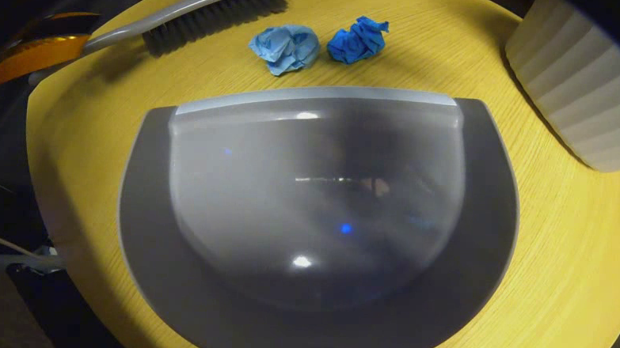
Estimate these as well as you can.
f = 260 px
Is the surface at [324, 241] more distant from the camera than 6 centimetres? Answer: Yes
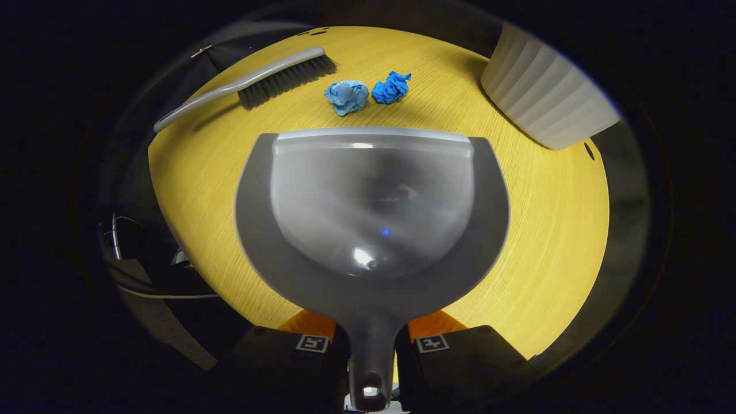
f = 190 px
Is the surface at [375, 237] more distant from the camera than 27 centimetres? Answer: No
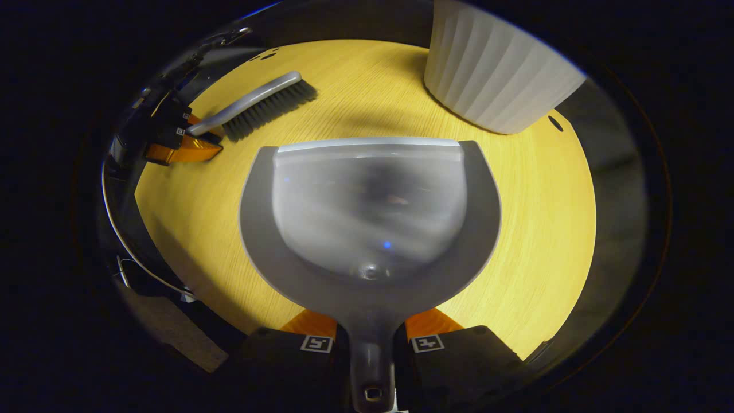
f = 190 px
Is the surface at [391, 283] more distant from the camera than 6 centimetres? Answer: Yes
